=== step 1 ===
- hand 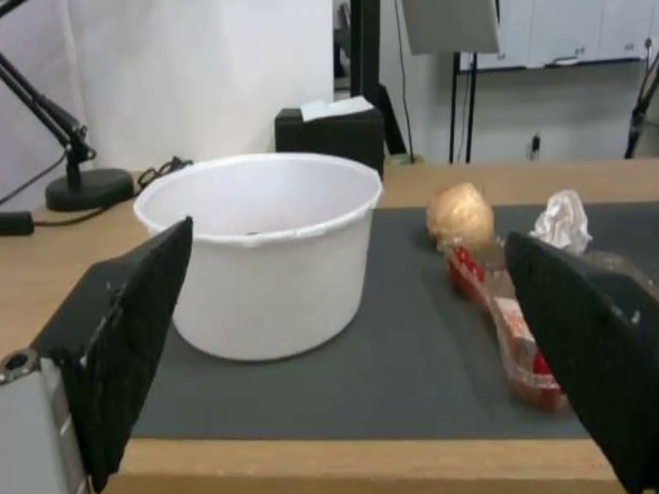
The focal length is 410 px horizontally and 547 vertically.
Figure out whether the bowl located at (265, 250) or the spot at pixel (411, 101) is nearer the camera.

The bowl located at (265, 250)

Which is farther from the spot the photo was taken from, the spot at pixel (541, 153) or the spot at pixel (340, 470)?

The spot at pixel (541, 153)

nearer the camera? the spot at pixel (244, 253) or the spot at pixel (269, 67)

The spot at pixel (244, 253)

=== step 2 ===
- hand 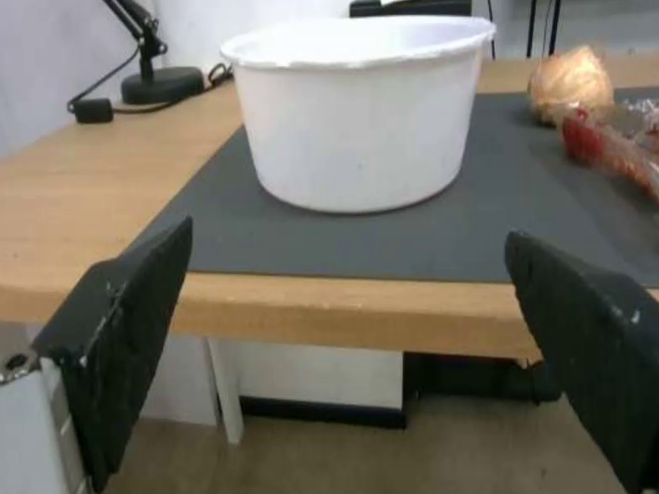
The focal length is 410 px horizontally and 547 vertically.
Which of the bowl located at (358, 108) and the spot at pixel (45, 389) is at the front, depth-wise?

The spot at pixel (45, 389)

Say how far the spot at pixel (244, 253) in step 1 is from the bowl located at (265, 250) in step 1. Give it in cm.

Approximately 1.5 centimetres

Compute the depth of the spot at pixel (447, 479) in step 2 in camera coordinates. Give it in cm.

Approximately 104.9 centimetres

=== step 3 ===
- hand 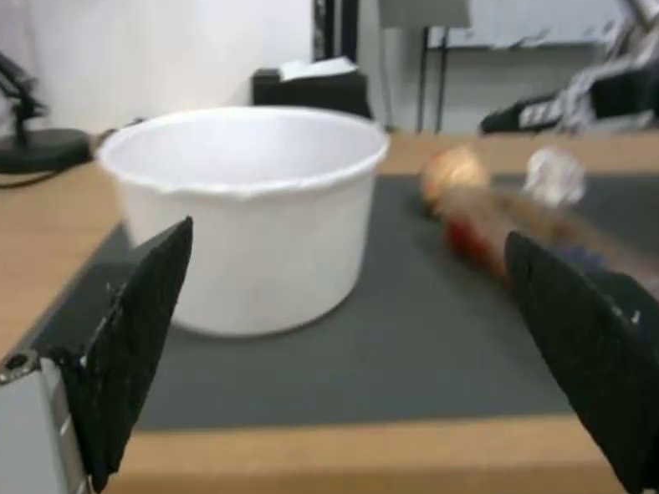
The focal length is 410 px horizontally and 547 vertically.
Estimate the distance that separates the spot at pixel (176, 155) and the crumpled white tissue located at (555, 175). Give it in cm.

Approximately 41.2 centimetres

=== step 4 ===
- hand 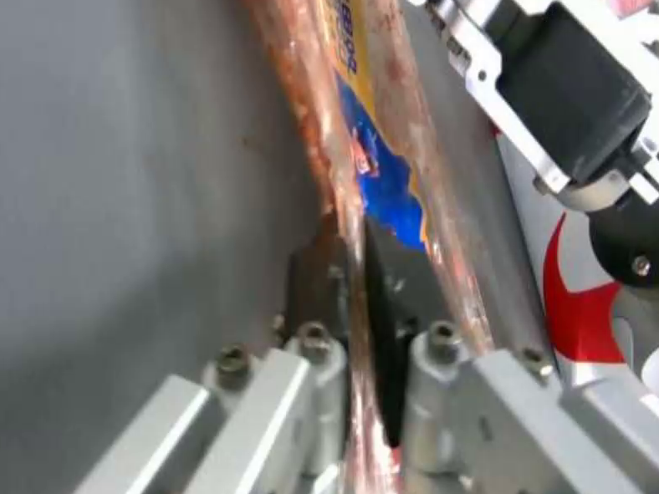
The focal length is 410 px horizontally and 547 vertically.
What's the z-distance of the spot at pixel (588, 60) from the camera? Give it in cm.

Approximately 11.1 centimetres

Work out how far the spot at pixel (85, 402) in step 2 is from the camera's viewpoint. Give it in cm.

Approximately 7.6 centimetres

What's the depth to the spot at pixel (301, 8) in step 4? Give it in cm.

Approximately 14.0 centimetres

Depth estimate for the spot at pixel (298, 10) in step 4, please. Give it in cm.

Approximately 14.0 centimetres

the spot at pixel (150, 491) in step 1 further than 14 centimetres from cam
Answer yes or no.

Yes

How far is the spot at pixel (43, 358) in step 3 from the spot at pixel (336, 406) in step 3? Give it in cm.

Approximately 18.9 centimetres

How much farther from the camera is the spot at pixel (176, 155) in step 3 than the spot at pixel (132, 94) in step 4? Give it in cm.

28.4 centimetres

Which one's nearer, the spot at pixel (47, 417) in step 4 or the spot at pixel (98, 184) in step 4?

The spot at pixel (47, 417) in step 4

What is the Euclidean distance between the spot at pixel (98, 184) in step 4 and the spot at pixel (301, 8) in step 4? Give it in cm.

Approximately 8.0 centimetres

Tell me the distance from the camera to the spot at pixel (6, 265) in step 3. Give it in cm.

Approximately 37.6 centimetres

